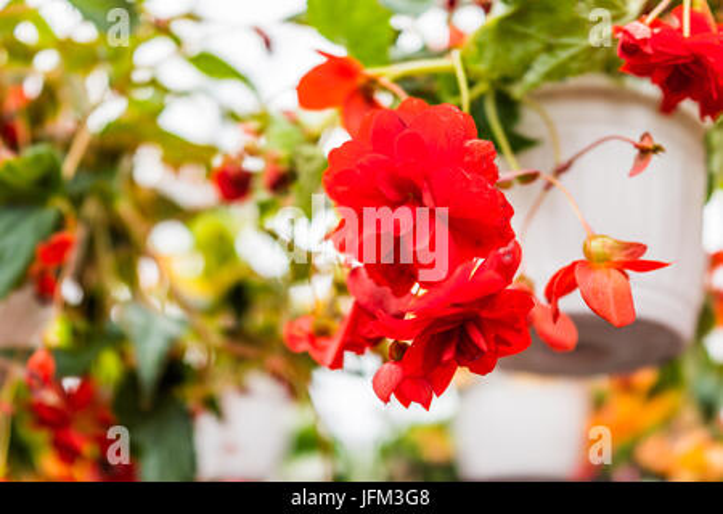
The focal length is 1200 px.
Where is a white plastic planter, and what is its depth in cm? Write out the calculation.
Position in the image: (620, 219)
Edges: (611, 84), (624, 370)
Apparent size = √((624 - 611)² + (370 - 84)²) = 286 px
Physical size ≈ 16.2 cm
Distance = focal length × physical size / apparent size = 1200 × 16.2 / 286 = 68.0 cm
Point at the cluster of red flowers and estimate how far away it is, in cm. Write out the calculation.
Position in the image: (439, 248)
Edges: (301, 81), (561, 350)
Apparent size = √((561 - 301)² + (350 - 81)²) = 374 px
Physical size ≈ 16.0 cm
Distance = focal length × physical size / apparent size = 1200 × 16.0 / 374 = 51.3 cm
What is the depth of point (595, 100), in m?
0.68
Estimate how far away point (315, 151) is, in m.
0.72
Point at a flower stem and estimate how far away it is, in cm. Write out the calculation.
Position in the image: (561, 172)
Edges: (519, 232), (622, 135)
Apparent size = √((622 - 519)² + (232 - 135)²) = 141 px
Physical size ≈ 7.2 cm
Distance = focal length × physical size / apparent size = 1200 × 7.2 / 141 = 61.3 cm
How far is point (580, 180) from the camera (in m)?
0.67
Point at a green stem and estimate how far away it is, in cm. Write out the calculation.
Position in the image: (413, 68)
Edges: (367, 73), (453, 65)
Apparent size = √((453 - 367)² + (73 - 65)²) = 86 px
Physical size ≈ 4.8 cm
Distance = focal length × physical size / apparent size = 1200 × 4.8 / 86 = 67.0 cm
